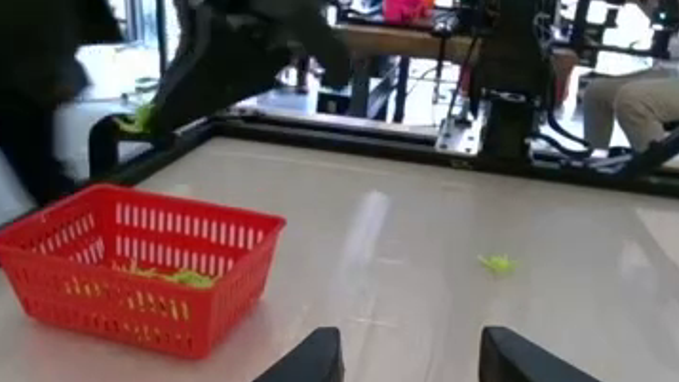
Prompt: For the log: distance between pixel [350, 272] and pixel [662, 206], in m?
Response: 0.400

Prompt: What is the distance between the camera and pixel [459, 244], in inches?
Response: 20.9

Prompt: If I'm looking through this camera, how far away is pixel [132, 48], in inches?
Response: 142.8

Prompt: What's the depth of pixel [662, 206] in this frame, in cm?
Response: 66.5

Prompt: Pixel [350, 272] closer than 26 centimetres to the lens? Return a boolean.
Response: false

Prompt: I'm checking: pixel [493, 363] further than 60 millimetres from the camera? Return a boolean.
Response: true

